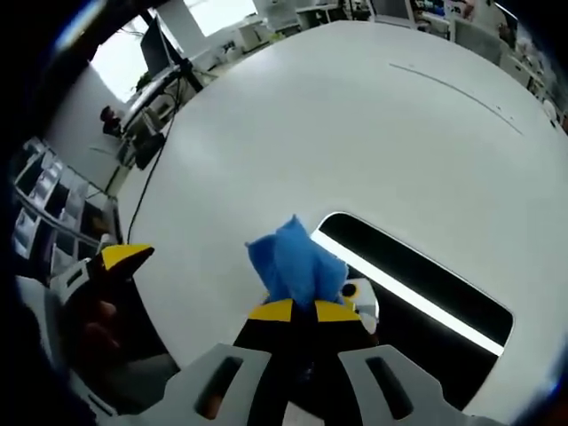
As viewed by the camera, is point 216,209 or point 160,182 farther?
point 160,182

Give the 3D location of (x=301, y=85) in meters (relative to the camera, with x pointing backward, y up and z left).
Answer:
(-0.262, 0.224, -0.010)

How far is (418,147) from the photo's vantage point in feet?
0.531

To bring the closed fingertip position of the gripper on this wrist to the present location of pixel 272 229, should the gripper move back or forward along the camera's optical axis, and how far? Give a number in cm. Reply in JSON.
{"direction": "forward", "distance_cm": 4.4}

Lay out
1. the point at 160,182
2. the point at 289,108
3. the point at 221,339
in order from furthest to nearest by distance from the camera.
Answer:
1. the point at 160,182
2. the point at 289,108
3. the point at 221,339

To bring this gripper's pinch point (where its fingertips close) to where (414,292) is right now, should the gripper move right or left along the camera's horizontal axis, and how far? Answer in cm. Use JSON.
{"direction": "right", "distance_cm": 7.8}

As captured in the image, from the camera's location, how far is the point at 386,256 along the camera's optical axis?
12.9cm

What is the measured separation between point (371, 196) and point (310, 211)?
5.7 cm

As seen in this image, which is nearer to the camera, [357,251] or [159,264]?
[357,251]

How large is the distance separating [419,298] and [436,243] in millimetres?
49

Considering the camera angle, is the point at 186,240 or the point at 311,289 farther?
the point at 186,240

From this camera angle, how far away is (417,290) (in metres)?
0.112

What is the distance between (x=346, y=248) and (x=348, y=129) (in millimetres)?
139

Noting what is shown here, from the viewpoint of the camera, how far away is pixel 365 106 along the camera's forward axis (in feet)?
0.669

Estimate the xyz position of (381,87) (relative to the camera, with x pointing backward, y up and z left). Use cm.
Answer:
(-21.5, 20.0, -13.2)

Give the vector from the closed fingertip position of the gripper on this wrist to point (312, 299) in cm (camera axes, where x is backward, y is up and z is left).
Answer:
(1.8, 0.4, 0.0)

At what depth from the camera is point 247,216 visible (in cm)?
18.5

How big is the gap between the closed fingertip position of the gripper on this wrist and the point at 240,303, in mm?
69

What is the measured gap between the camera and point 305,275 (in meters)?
0.113

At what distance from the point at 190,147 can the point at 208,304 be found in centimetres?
26.0

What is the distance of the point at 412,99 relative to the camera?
0.191 metres

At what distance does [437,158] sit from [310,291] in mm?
185

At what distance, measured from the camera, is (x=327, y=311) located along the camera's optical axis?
93 mm

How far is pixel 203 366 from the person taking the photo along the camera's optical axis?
0.044 metres

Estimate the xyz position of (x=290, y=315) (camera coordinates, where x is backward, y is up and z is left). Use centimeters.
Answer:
(-8.8, -5.1, 0.2)

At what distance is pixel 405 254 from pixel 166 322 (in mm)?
265

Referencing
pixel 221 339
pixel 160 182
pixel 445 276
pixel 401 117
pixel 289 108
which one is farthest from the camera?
pixel 160 182
